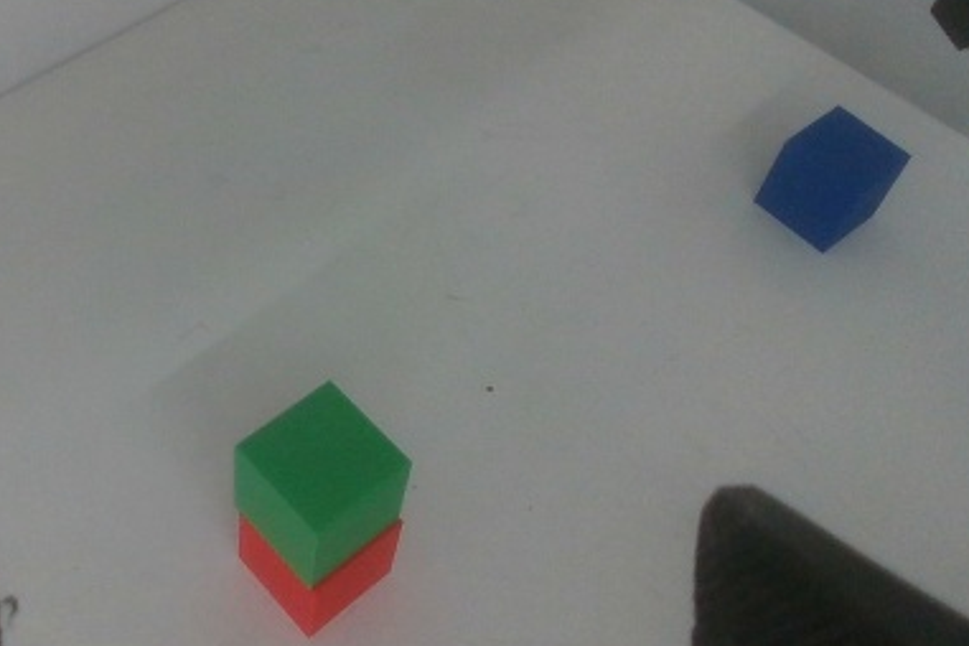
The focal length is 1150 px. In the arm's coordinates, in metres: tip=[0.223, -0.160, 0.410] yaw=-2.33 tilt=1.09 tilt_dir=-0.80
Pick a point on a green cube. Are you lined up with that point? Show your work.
Green cube: at (324, 471)
Where the gripper would land if lowered vertically: below the image
Gap right in the image ≈ 0.015 m
Gap up in the image ≈ 0.180 m
Image right, in the arm's axes = (cos(yaw), sin(yaw)) = (cos(-2.33), sin(-2.33)) = (-0.688, -0.725)
Image up, in the arm's axes = (-sin(yaw), cos(yaw)) = (0.725, -0.688)
Move = gap right · image right + gap up · image up = 0.015 · (-0.688, -0.725) + 0.180 · (0.725, -0.688) = (0.120, -0.135) m
New position = tip + move = (0.223, -0.160) + (0.120, -0.135) = (0.343, -0.295) m
Distance to move = √(0.120² + (-0.135)²) = 0.181 m
Lined up (within 0.02 m)? 0.181 ≥ 0.02, so no
